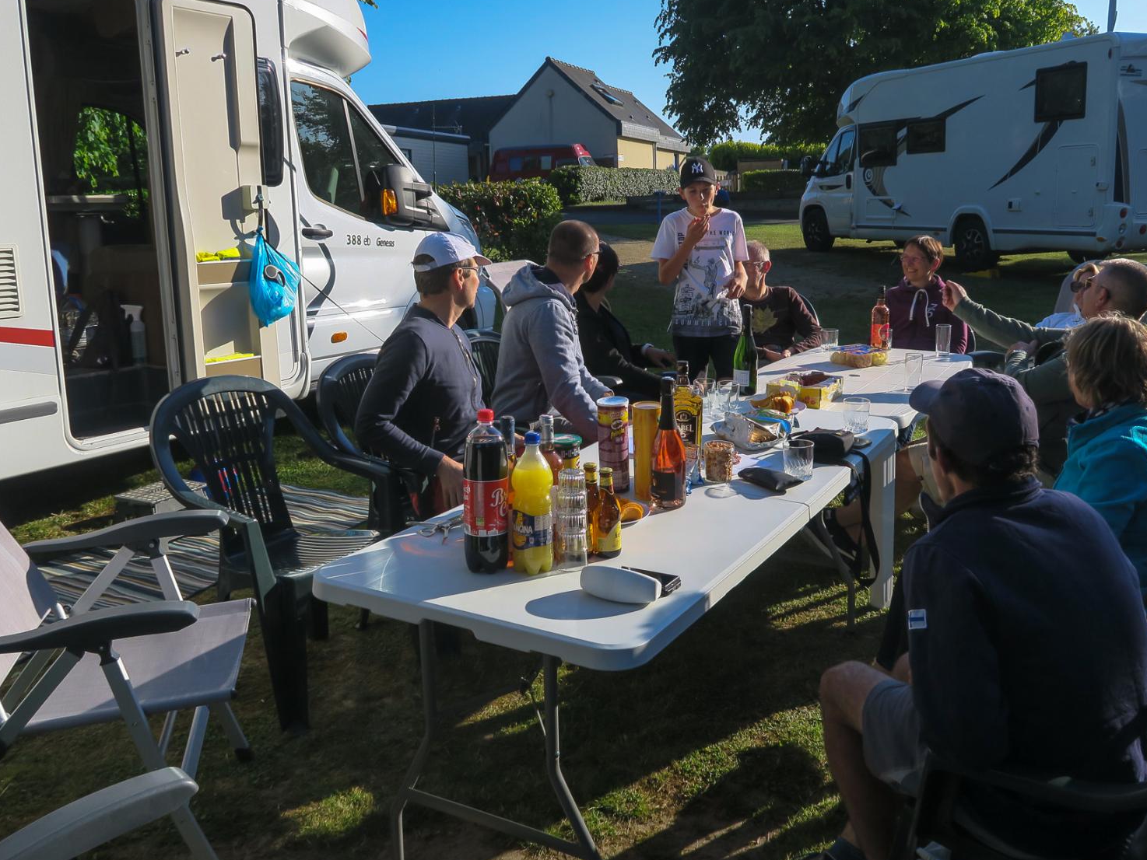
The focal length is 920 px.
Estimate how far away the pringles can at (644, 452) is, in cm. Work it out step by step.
Edges: (645, 400), (645, 503)
True span ≈ 29.1 cm
Span in pixels = 503 − 400 = 103 px
Distance from the camera = focal length × true span ÷ span in pixels = 920 × 29.1 ÷ 103 = 259.9 cm
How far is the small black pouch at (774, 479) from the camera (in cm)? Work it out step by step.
Edges: (737, 473), (803, 481)
True span ≈ 19.8 cm
Span in pixels = √((803 − 737)² + (481 − 473)²) = 66 px
Distance from the camera = focal length × true span ÷ span in pixels = 920 × 19.8 ÷ 66 = 276.0 cm
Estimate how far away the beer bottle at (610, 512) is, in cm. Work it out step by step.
Edges: (607, 466), (609, 558)
True span ≈ 22.5 cm
Span in pixels = √((609 − 607)² + (558 − 466)²) = 92 px
Distance from the camera = focal length × true span ÷ span in pixels = 920 × 22.5 ÷ 92 = 225.0 cm
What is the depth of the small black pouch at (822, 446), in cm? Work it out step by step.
Edges: (790, 442), (853, 445)
True span ≈ 20.8 cm
Span in pixels = √((853 − 790)² + (445 − 442)²) = 63 px
Distance from the camera = focal length × true span ÷ span in pixels = 920 × 20.8 ÷ 63 = 303.7 cm
